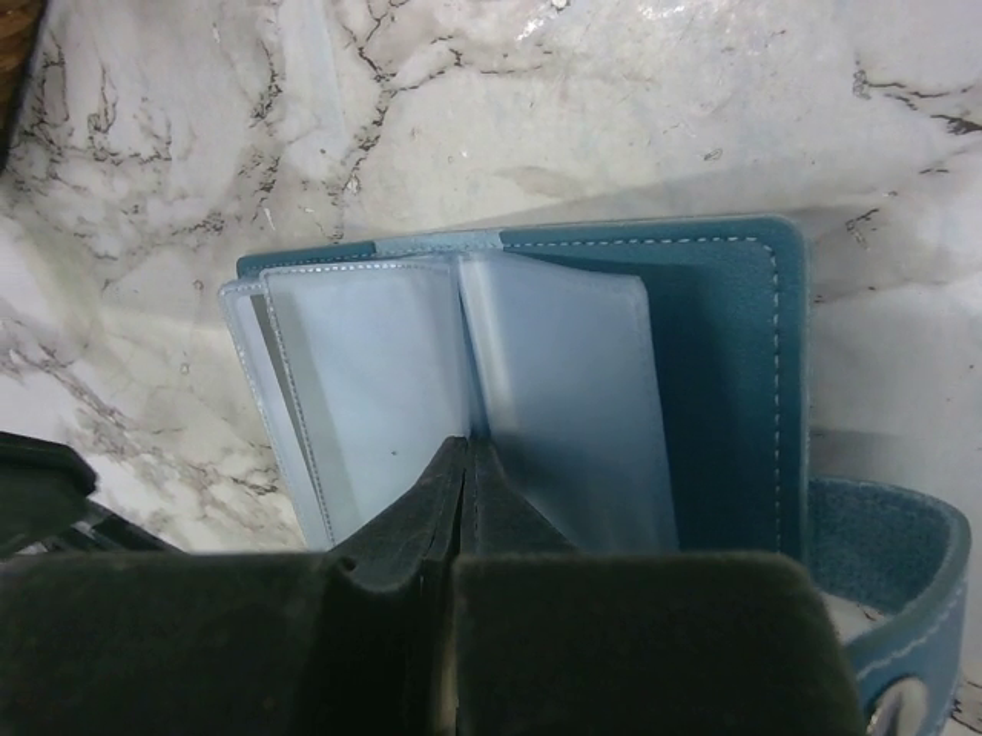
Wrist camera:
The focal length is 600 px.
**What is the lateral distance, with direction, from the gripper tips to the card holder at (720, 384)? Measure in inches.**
1.7 right

